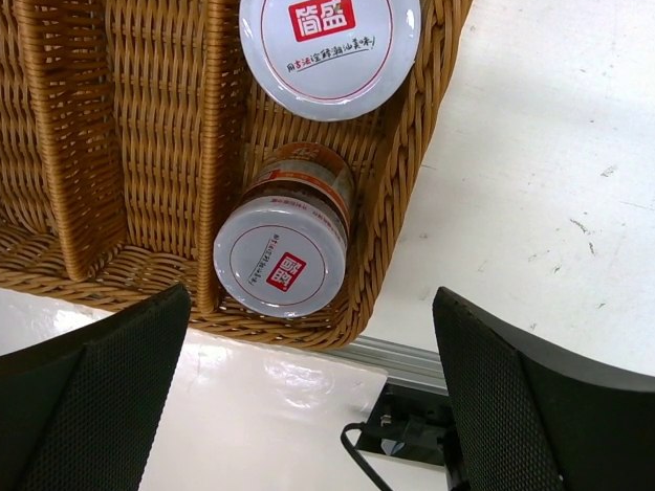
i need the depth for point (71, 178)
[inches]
Approximately 9.3 inches.
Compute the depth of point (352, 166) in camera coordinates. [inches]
Approximately 10.3 inches.
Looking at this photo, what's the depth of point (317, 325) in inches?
Approximately 10.8 inches.
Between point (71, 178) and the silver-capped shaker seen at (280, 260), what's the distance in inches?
Approximately 5.7 inches.
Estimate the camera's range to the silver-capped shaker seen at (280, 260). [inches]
Approximately 7.3 inches.
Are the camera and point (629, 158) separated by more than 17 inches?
No.
